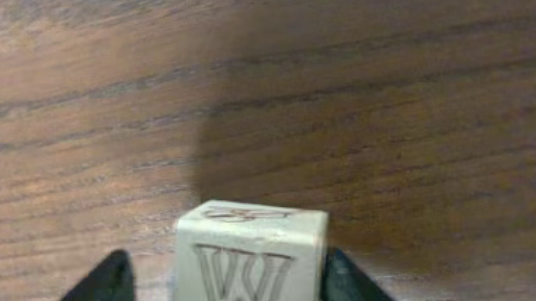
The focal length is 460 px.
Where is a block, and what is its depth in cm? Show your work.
Position in the image: (249, 245)
Endpoints: (174, 281), (317, 296)
Apparent span = √((317 - 174)² + (296 - 281)²) = 144 px
True span ≈ 3.0 cm
Depth = focal length × true span / apparent span = 460 × 3.0 / 144 = 9.6 cm
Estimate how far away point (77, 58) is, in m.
0.137
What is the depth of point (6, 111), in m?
0.144
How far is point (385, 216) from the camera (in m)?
0.114
